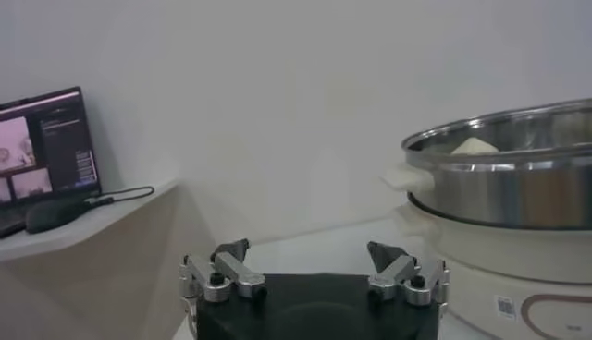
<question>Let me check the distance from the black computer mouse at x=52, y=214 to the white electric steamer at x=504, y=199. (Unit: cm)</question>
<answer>62.4</answer>
